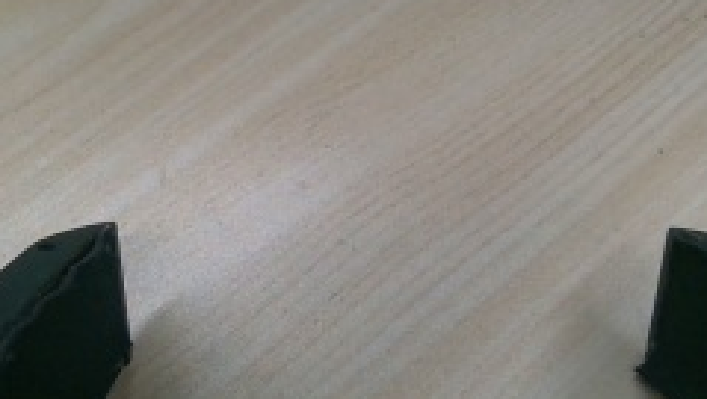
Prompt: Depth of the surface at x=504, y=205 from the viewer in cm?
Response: 11.6

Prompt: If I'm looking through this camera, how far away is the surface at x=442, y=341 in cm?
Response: 10.3

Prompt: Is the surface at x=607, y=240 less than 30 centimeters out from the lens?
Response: yes

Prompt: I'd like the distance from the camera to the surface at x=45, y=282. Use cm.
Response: 7.1

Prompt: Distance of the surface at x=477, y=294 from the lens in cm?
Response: 10.7

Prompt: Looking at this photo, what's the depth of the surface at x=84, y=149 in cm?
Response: 11.9

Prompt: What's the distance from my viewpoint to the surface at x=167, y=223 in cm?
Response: 11.2

